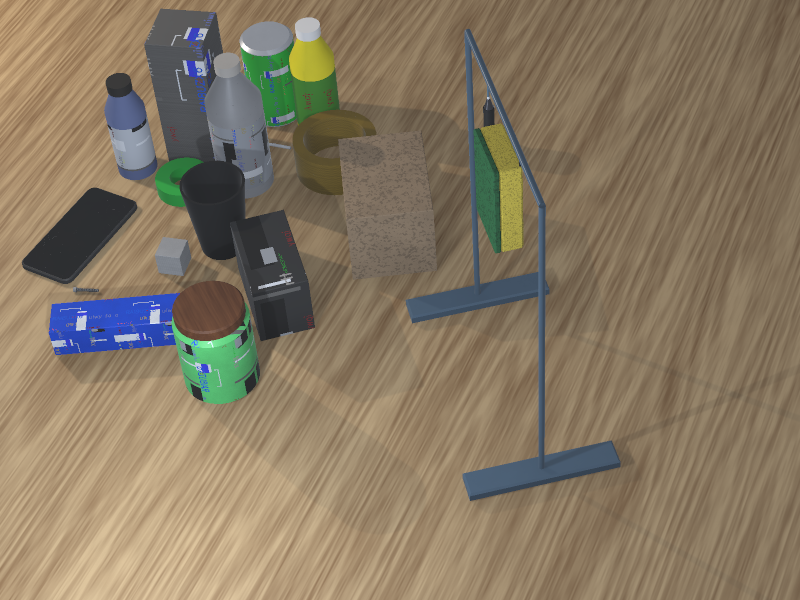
Question: Please report the distance between the lens and pixel (129,200).
[A] 12.21 meters
[B] 2.05 meters
[C] 3.72 meters
[D] 6.74 meters
Answer: [B] 2.05 meters

Question: Depth reading at pixel (214,225)?
[A] 1.93 meters
[B] 0.88 meters
Answer: [A] 1.93 meters

Question: At what distance from the camera does the bottle at (129,129) appear?
[A] 1.05 meters
[B] 2.03 meters
Answer: [B] 2.03 meters

Question: Is it the case that pixel (77,7) is closer to the camera than pixel (421,163)?
[A] No
[B] Yes
Answer: [A] No

Question: What's the z-distance of the jar at (215,342) from the camera?
[A] 1.76 meters
[B] 1.09 meters
Answer: [A] 1.76 meters

Question: what is distance of the cup at (214,205) to the camera
[A] 1.90 meters
[B] 3.11 meters
Answer: [A] 1.90 meters

Question: In this picture, how far from the camera is pixel (41,134)?
[A] 5.76 meters
[B] 2.16 meters
[C] 3.52 meters
[D] 9.40 meters
Answer: [B] 2.16 meters

